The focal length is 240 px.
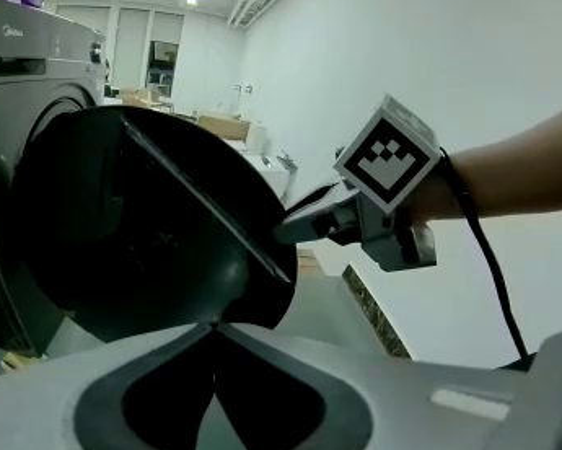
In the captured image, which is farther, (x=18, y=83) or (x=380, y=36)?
(x=380, y=36)

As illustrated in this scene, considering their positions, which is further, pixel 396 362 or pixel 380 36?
pixel 380 36

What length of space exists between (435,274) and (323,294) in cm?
50.3

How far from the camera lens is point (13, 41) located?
0.561ft

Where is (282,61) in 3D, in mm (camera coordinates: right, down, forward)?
(103, -1814, 2476)

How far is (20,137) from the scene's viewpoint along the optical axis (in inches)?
10.24

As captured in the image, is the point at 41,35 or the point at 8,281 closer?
the point at 41,35

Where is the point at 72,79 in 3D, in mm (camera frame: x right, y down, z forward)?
(-456, -340, 373)

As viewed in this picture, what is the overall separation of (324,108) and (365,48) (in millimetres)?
508

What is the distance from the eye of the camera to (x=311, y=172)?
1.84 metres

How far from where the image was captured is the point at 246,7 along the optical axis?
127.44 inches

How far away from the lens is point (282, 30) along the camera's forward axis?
2546 mm

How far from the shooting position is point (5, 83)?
0.19m

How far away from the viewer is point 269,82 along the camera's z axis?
2.79 m

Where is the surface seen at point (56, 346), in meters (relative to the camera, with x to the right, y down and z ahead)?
(-0.634, 0.388, 0.498)

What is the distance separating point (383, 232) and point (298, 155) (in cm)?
189.6

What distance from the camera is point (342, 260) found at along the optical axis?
4.666 ft

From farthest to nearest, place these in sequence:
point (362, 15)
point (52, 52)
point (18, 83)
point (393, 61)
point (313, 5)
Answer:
1. point (313, 5)
2. point (362, 15)
3. point (393, 61)
4. point (52, 52)
5. point (18, 83)

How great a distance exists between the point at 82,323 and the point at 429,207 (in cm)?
52.4

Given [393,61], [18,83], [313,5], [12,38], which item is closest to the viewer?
[12,38]

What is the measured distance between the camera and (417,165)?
0.633 feet

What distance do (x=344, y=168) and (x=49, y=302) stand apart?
0.76 metres

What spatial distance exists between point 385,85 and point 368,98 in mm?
133
